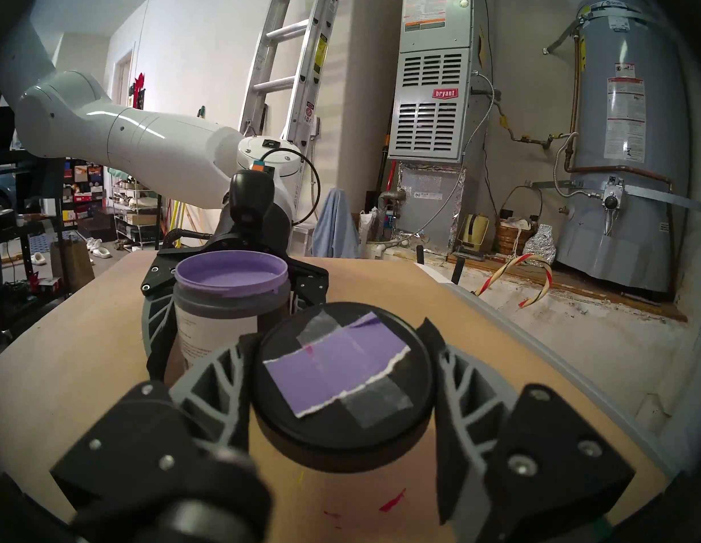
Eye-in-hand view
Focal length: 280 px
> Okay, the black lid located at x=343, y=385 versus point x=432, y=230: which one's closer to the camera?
the black lid located at x=343, y=385
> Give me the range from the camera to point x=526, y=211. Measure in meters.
1.547 m
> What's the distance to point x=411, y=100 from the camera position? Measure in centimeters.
123.8 cm
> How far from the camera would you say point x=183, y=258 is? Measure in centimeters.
20.9 cm
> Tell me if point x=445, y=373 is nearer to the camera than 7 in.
yes
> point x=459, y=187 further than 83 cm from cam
yes
